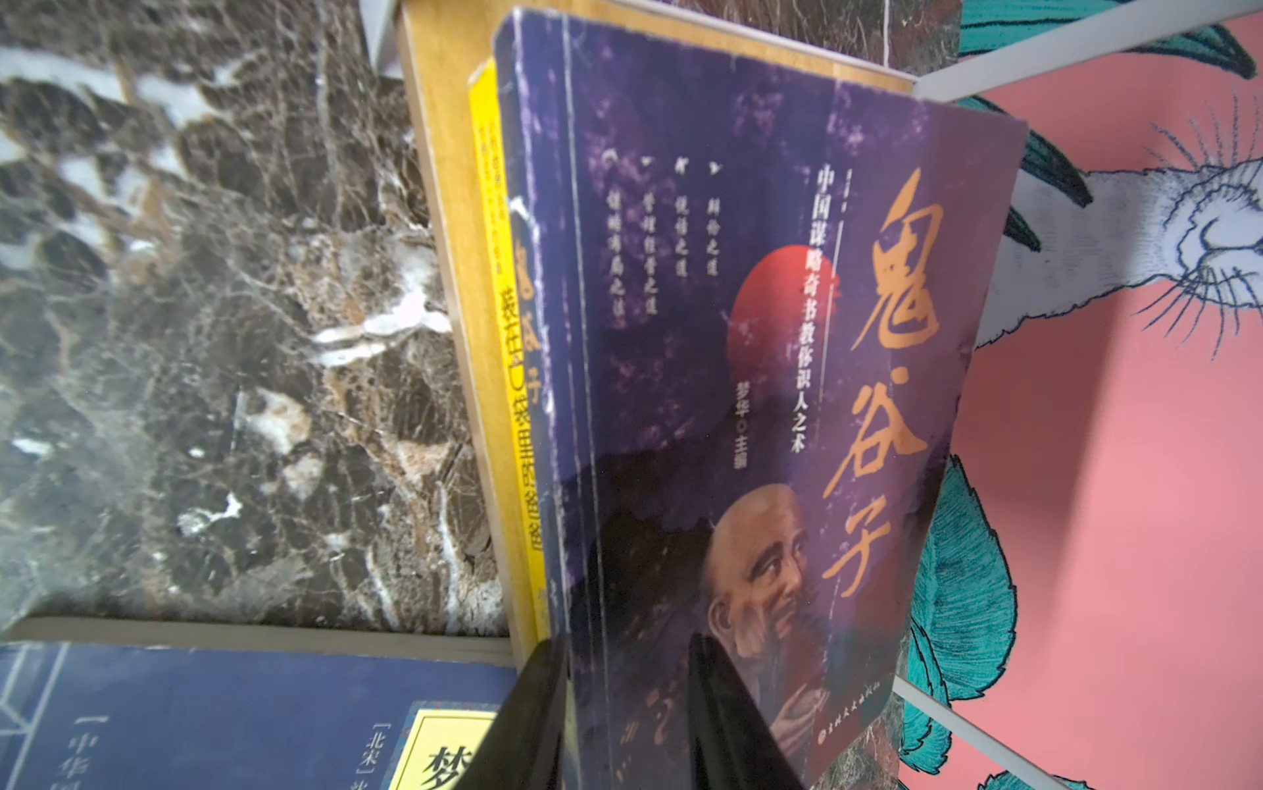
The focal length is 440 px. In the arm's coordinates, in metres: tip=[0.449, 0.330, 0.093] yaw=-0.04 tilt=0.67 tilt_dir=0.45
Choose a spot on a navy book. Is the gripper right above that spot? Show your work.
Navy book: pixel (112, 714)
Where the gripper would land: (606, 648)
Error right in the image ≈ -0.092 m
Error up in the image ≈ -0.013 m
Image right, in the arm's axes = (cos(yaw), sin(yaw)) = (cos(-0.04), sin(-0.04)) = (0.999, -0.040)
Image up, in the arm's axes = (-sin(yaw), cos(yaw)) = (0.040, 0.999)
Move = error right × image right + error up × image up = -0.092 × (0.999, -0.040) + (-0.013) × (0.040, 0.999) = (-0.092, -0.009) m
Target = tip + move = (0.449, 0.330) + (-0.092, -0.009) = (0.357, 0.321) m
Length of the move = √((-0.092)² + (-0.009)²) = 0.092 m
Lined up (within 0.02 m)? 0.092 ≥ 0.02, so no
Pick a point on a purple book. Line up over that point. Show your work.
Purple book: pixel (756, 220)
Where the gripper would land: (606, 648)
Error right in the image ≈ 0.032 m
Error up in the image ≈ 0.087 m
Image right, in the arm's axes = (cos(yaw), sin(yaw)) = (cos(-0.04), sin(-0.04)) = (0.999, -0.040)
Image up, in the arm's axes = (-sin(yaw), cos(yaw)) = (0.040, 0.999)
Move = error right × image right + error up × image up = 0.032 × (0.999, -0.040) + 0.087 × (0.040, 0.999) = (0.035, 0.086) m
Target = tip + move = (0.449, 0.330) + (0.035, 0.086) = (0.484, 0.416) m
Length of the move = √(0.035² + 0.086²) = 0.093 m
Lined up to begin with (within 0.02 m)? 0.093 ≥ 0.02, so no
